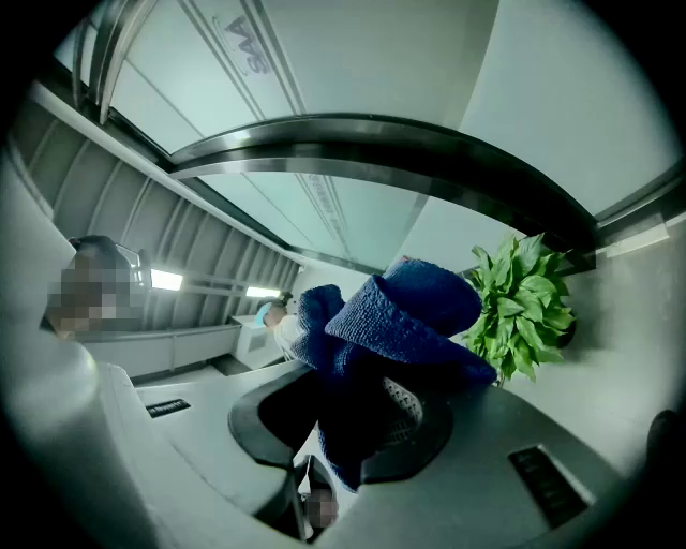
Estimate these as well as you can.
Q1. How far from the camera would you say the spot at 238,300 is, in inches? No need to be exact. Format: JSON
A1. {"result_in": 121}

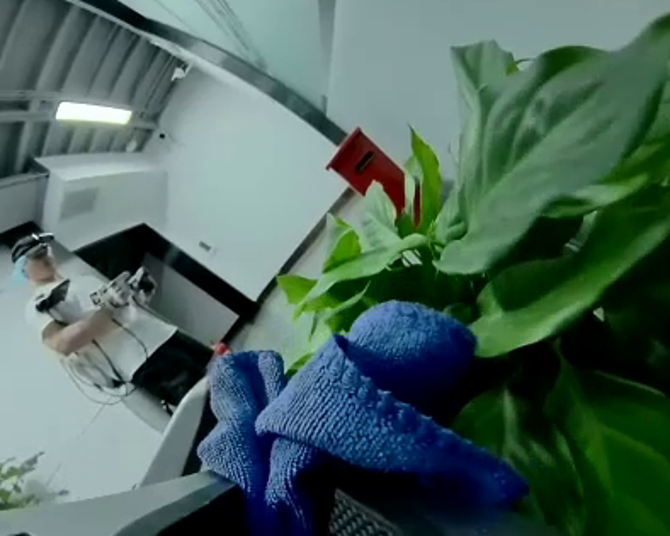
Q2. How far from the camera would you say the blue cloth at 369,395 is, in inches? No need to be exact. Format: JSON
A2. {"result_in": 3}

